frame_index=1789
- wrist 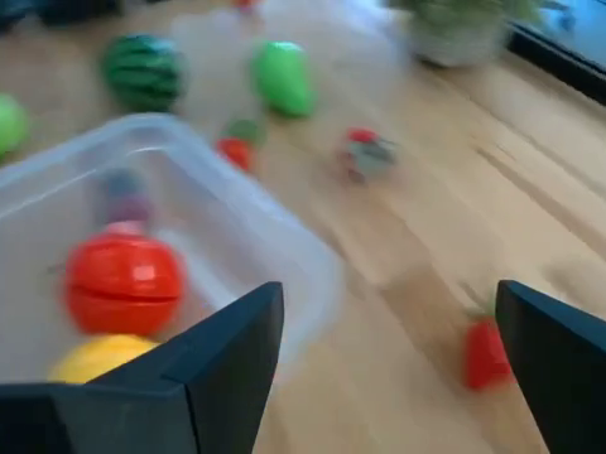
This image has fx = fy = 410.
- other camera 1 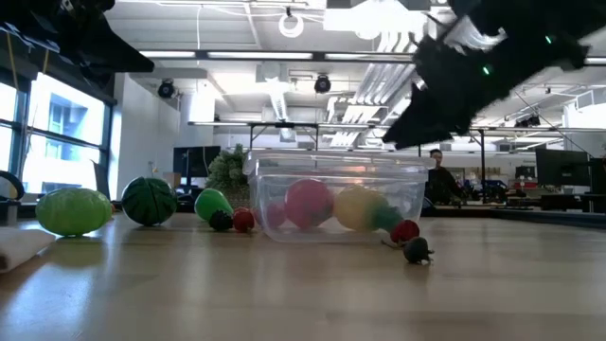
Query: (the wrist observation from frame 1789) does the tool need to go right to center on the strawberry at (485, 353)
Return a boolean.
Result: True
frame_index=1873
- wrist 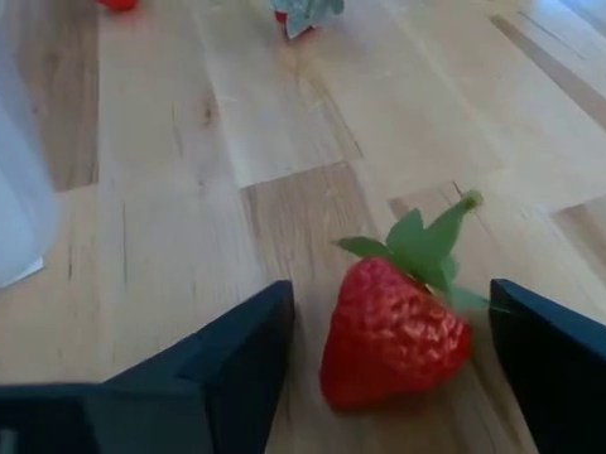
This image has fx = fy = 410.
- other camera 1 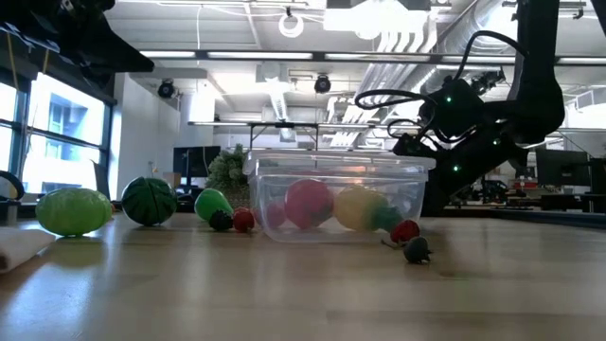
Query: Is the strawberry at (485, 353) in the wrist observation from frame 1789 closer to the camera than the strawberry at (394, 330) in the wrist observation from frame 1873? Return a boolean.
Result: False
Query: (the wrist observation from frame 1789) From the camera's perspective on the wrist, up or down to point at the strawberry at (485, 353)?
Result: Down.
